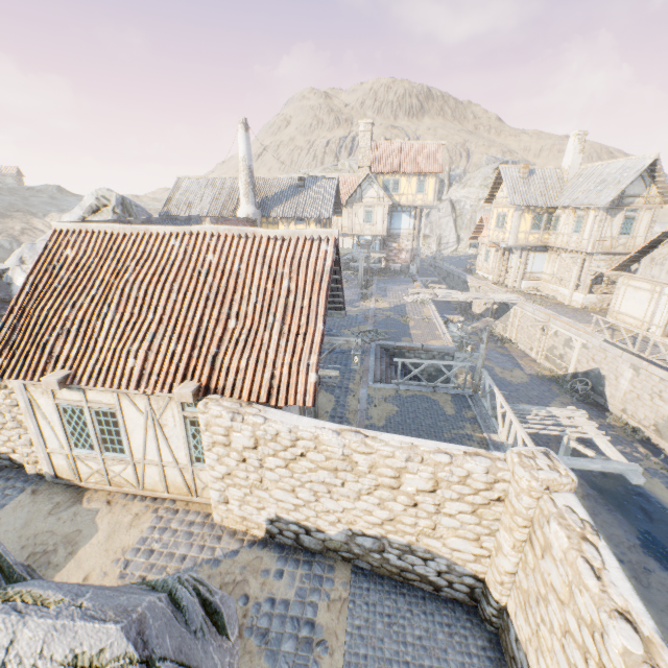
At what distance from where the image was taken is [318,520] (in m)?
6.46

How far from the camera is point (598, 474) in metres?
13.5

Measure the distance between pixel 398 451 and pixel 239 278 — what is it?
525 centimetres

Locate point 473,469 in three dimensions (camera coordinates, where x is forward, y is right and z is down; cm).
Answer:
(503, 210, 203)

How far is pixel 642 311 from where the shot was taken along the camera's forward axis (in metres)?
19.7

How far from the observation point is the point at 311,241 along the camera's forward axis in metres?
8.16

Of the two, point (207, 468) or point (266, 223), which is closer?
point (207, 468)

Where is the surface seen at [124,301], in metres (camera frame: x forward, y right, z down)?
(7.85, -4.92, -0.77)

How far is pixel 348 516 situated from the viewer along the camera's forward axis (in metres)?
6.20

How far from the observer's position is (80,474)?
8.14 meters

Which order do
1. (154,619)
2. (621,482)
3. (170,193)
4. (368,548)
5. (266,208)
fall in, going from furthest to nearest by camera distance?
(170,193) → (266,208) → (621,482) → (368,548) → (154,619)

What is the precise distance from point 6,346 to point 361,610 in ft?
30.7

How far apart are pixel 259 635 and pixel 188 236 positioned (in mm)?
8405

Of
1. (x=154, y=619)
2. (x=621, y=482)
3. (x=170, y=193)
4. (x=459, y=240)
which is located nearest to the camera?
(x=154, y=619)

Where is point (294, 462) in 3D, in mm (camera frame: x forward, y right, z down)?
(6117, -717, 2361)

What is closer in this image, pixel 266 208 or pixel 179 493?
pixel 179 493

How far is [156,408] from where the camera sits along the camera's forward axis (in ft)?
23.3

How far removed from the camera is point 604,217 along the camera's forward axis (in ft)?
73.3

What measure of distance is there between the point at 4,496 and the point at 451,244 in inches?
2747

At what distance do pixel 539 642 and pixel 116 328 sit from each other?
9.22 metres

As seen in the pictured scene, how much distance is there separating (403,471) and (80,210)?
27108mm

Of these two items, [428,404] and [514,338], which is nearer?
[428,404]

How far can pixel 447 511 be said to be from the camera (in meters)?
5.44
